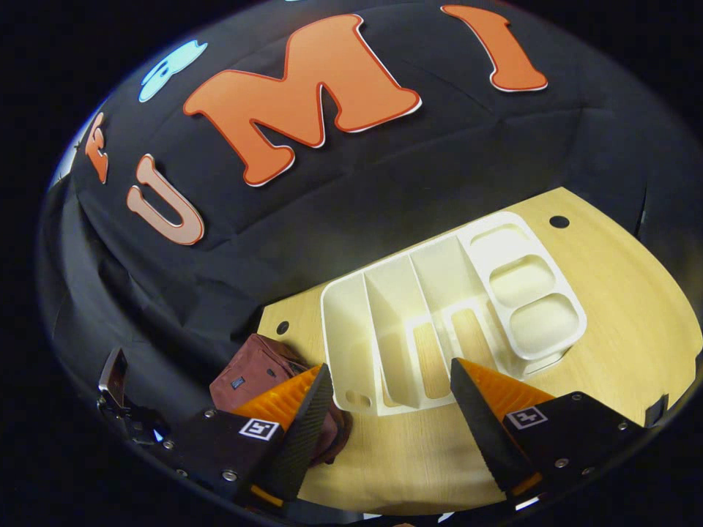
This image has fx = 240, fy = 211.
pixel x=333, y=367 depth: 33 cm
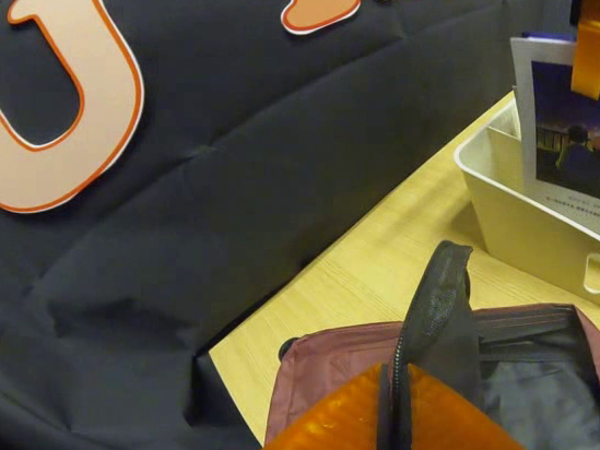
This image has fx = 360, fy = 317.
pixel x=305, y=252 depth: 61 cm
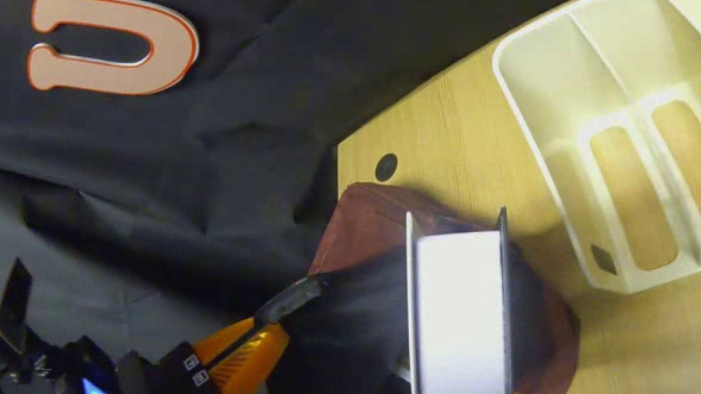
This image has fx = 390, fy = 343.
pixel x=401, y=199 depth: 48 cm
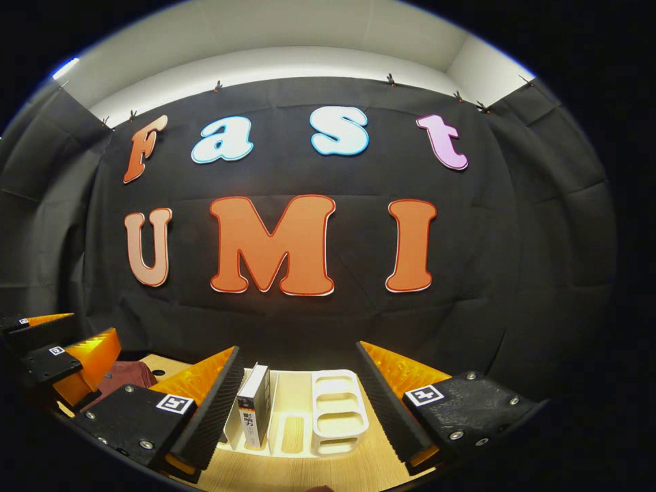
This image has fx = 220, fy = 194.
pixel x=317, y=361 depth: 66 cm
